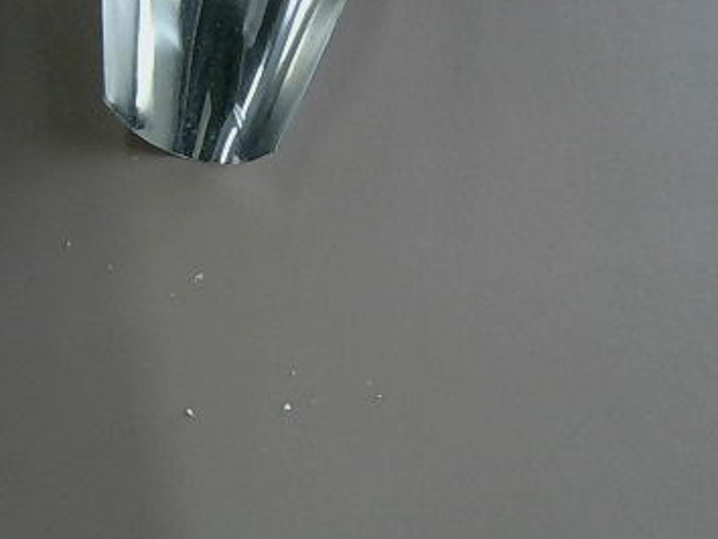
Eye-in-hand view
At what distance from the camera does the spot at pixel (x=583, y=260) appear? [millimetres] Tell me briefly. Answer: The depth is 386 millimeters.
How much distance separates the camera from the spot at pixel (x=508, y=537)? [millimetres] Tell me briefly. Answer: 393 millimeters from the camera.
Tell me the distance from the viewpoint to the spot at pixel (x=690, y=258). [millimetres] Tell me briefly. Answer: The camera is 388 millimeters from the spot at pixel (x=690, y=258).
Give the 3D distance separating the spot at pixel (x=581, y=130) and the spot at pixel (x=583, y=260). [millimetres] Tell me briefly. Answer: 53 millimeters
